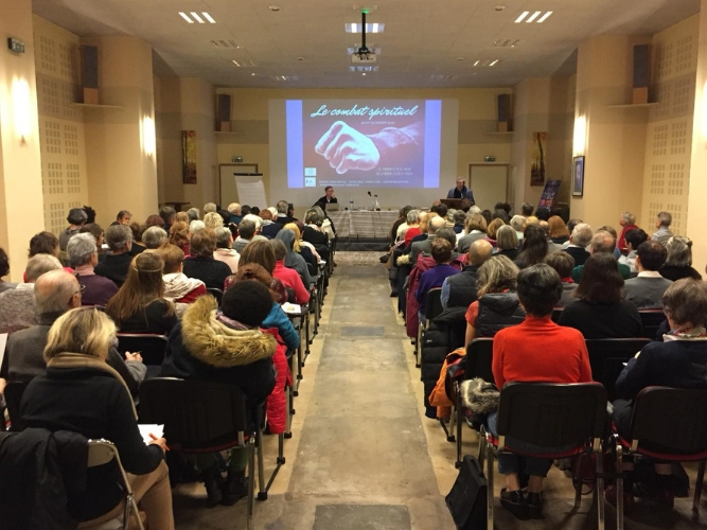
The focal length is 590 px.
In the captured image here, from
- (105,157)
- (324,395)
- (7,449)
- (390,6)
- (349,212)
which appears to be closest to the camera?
(7,449)

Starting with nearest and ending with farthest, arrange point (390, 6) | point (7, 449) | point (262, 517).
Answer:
point (7, 449), point (262, 517), point (390, 6)

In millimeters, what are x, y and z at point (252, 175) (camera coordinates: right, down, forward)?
(-2501, -2225, 14726)

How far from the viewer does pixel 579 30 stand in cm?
914

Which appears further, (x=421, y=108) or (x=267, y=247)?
(x=421, y=108)

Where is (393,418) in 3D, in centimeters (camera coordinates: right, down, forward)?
(29, 108, 419)

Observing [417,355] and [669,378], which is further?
[417,355]

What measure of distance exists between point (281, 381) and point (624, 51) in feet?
29.2

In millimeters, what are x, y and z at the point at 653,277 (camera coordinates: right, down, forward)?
(1866, 76, 3680)

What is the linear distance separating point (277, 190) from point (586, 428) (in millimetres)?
13850

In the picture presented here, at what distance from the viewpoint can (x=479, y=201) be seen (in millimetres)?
15803

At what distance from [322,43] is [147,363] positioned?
27.1 ft

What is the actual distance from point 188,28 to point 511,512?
8.46m

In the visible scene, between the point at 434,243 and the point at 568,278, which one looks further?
the point at 434,243

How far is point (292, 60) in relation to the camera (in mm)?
11707

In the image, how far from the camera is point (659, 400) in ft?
7.61

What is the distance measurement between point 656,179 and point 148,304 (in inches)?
349

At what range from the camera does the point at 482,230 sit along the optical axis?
250 inches

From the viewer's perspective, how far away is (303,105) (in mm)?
15074

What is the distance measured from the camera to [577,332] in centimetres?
259

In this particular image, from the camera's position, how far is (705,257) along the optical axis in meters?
6.59

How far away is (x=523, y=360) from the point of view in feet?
8.34

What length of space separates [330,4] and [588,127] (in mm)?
4874
